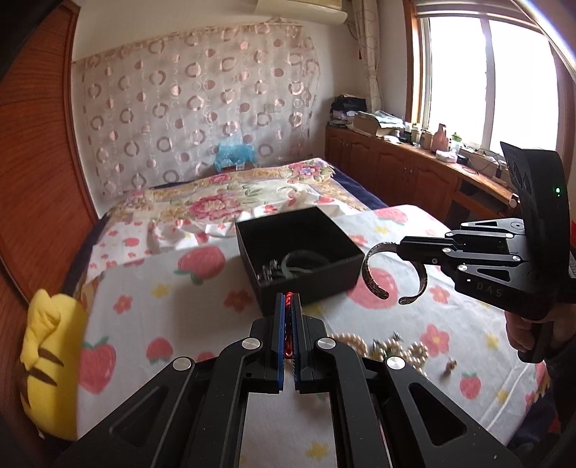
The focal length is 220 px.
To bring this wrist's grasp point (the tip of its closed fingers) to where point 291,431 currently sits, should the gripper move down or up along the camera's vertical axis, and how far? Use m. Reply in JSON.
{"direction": "down", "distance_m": 0.128}

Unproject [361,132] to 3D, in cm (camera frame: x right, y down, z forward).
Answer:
(65.2, -98.6, 168.7)

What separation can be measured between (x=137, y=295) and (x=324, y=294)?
0.262m

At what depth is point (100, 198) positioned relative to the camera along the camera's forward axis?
5.078ft

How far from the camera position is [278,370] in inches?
2.72

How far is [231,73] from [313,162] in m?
1.153

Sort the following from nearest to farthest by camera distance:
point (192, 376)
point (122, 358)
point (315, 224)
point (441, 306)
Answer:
point (192, 376)
point (122, 358)
point (441, 306)
point (315, 224)

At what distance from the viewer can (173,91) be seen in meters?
1.373

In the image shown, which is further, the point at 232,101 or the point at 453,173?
the point at 232,101

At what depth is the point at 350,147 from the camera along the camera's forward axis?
186.7 cm

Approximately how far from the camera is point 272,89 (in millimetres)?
1679

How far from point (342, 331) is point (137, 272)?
0.317 m

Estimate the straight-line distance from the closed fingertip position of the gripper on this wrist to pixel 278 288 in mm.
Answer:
90

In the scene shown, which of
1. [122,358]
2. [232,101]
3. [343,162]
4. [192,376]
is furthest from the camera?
[343,162]

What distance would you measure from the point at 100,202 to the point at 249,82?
1.832 m

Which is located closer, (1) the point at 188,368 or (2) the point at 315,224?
(1) the point at 188,368

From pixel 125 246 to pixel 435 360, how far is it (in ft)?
3.244

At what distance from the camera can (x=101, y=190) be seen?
4.981 feet

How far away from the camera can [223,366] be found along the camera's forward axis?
2.52 inches

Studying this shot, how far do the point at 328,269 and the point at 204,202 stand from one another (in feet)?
3.387

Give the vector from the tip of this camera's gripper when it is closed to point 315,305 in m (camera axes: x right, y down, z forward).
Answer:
(0.034, 0.038, 0.128)

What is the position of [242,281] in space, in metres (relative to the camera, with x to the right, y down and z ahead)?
(-0.061, 0.049, 0.291)

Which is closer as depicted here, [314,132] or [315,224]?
[315,224]

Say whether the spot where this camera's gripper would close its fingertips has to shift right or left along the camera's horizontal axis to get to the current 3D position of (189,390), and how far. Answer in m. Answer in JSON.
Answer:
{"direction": "left", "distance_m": 0.032}

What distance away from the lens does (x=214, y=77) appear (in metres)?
1.442

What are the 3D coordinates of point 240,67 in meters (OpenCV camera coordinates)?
(-0.418, -1.578, 1.466)

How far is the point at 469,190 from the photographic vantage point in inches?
38.16
